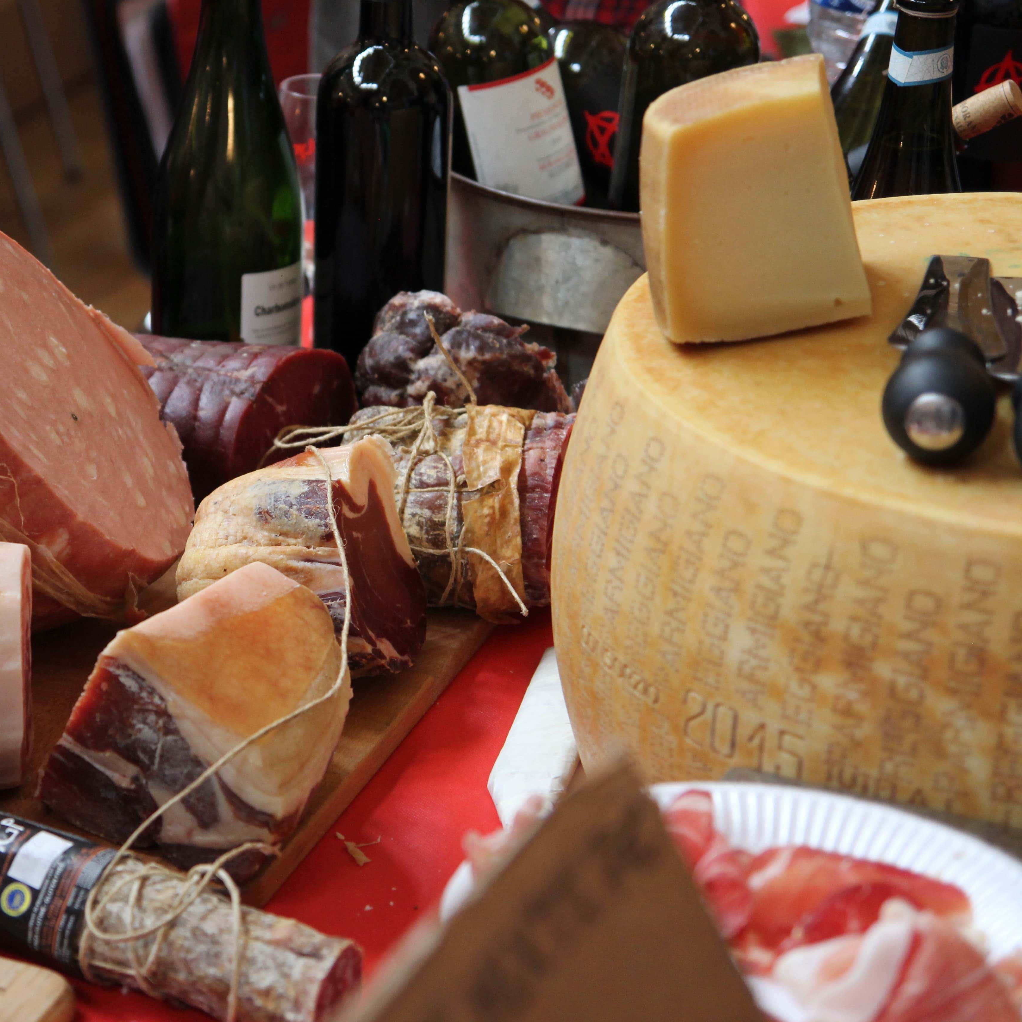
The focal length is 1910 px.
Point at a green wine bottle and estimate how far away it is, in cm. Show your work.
Location: (592, 97)
Edges: (586, 21), (601, 206)
Size in pixels = sqrt((601 - 586)^2 + (206 - 21)^2) = 186 px
True size: about 12.1 cm
Distance = focal length * true size / size in pixels = 1910 * 12.1 / 186 = 124.3 cm
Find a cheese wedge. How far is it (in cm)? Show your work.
Location: (749, 206)
Edges: (746, 68), (752, 336)
Size in pixels = sqrt((752 - 746)^2 + (336 - 68)^2) = 268 px
True size: about 11.4 cm
Distance = focal length * true size / size in pixels = 1910 * 11.4 / 268 = 81.2 cm
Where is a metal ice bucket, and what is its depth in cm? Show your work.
Location: (539, 257)
Edges: (448, 239), (636, 277)
Size in pixels = sqrt((636 - 448)^2 + (277 - 239)^2) = 192 px
True size: about 11.3 cm
Distance = focal length * true size / size in pixels = 1910 * 11.3 / 192 = 112.4 cm
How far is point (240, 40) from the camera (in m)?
1.27
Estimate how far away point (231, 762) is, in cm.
88.7
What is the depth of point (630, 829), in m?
0.66
